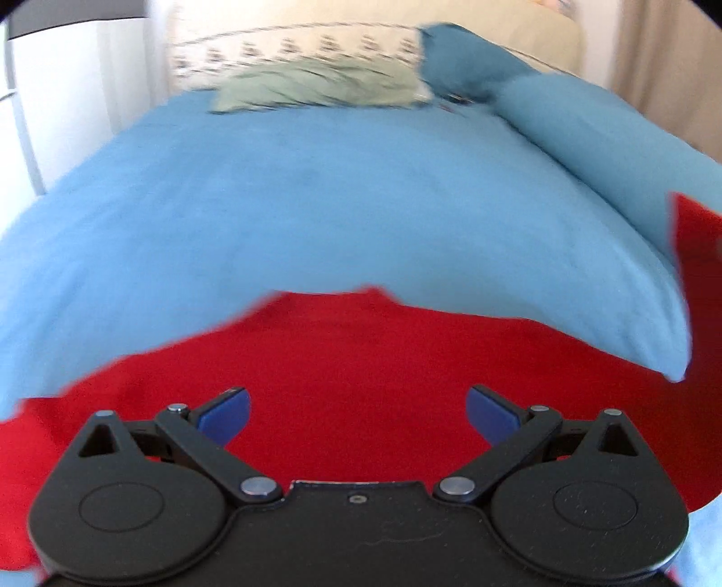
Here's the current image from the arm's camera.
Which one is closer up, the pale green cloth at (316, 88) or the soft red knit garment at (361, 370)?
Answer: It looks like the soft red knit garment is nearer.
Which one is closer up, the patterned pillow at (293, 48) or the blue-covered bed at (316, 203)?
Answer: It looks like the blue-covered bed is nearer.
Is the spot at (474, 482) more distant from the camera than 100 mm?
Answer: No
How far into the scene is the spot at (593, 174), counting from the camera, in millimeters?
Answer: The camera is 492 mm from the spot at (593, 174).
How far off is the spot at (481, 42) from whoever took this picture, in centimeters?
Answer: About 87 cm.
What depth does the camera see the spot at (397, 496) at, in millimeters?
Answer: Roughly 59 mm from the viewpoint.
